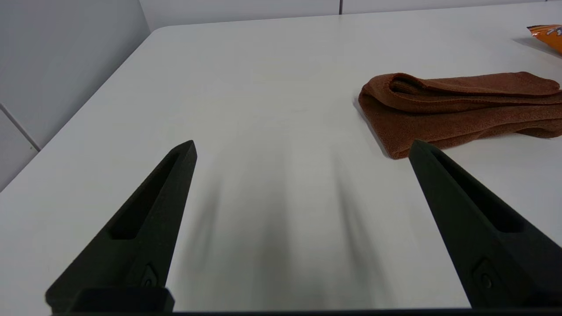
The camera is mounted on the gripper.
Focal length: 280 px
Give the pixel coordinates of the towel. column 461, row 110
